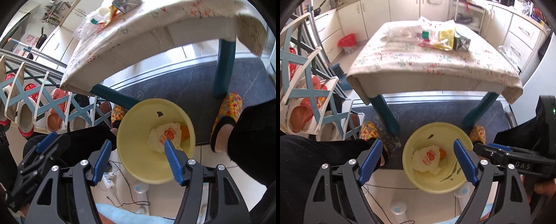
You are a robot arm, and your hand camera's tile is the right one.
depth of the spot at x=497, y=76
About 21.0 centimetres.
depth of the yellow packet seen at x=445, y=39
About 23.5 centimetres.
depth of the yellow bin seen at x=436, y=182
About 32.9 centimetres.
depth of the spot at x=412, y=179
About 24.4 centimetres.
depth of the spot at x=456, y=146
About 10.7 centimetres.
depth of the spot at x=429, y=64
About 20.4 centimetres.
